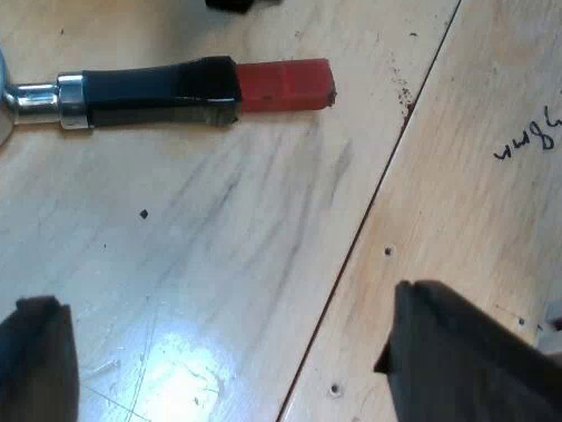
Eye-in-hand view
To pick up the dark handle located at column 195, row 91, how wide is it across?

2.5 cm

The dark handle located at column 195, row 91 — how long is it?

7.1 cm

